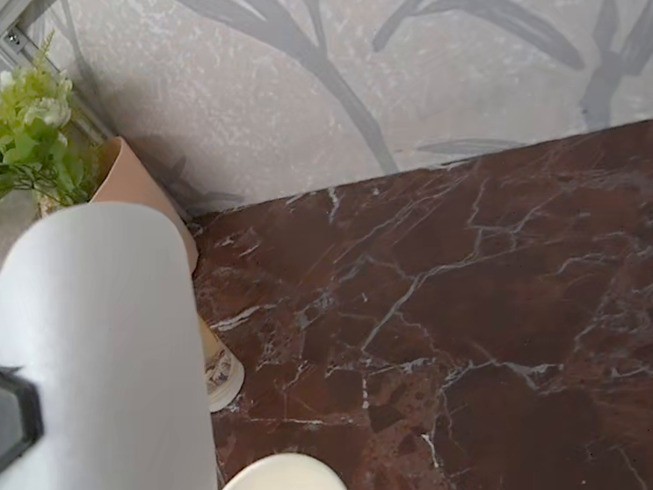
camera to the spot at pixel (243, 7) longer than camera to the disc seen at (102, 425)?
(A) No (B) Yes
B
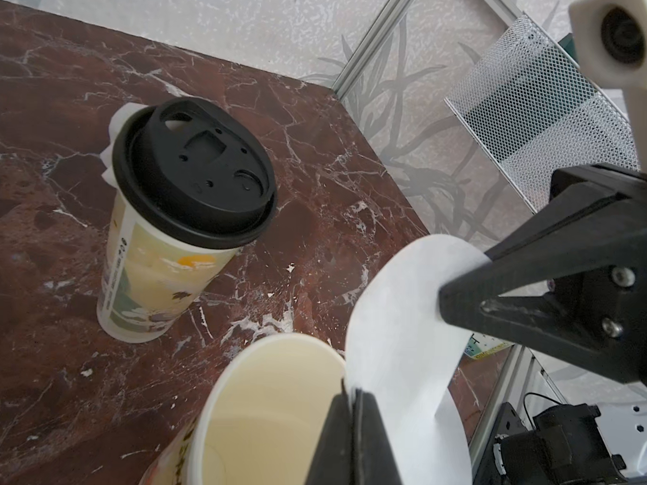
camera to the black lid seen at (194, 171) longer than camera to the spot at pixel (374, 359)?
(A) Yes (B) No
A
